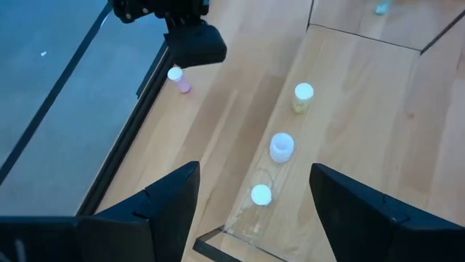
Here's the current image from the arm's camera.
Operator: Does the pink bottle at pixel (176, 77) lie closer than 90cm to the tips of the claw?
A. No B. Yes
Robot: B
